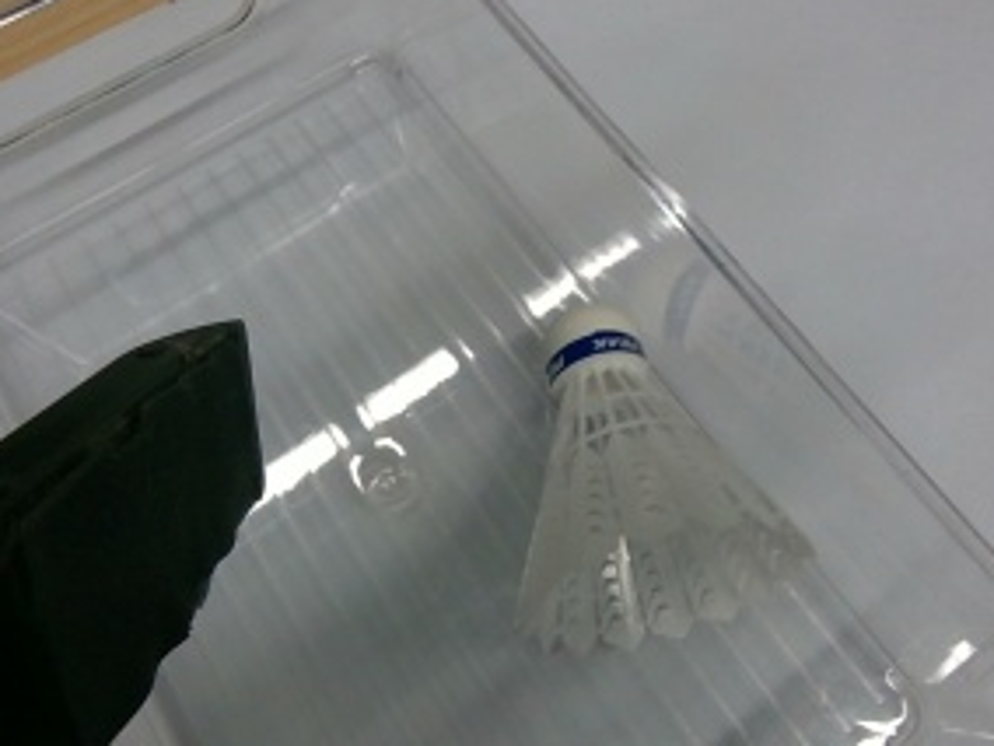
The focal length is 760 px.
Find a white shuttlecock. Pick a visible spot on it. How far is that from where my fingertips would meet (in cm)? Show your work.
Where the fingertips would meet: at (625, 376), depth ≈ 11.4 cm
White shuttlecock: at (659, 541), depth ≈ 19.6 cm
Forward = object depth - fingertip depth = 19.6 - 11.4 = 8.2 cm
Right of the fingertips ≈ 1.6 cm
Down from the fingertips ≈ 4.8 cm
Straight-line distance = sqrt(forward^2 + right^2 + down^2) = sqrt(8.2^2 + 1.6^2 + 4.8^2) = 9.6 cm
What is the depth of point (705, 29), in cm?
25.9
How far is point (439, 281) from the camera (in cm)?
22.5
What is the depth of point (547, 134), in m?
0.24
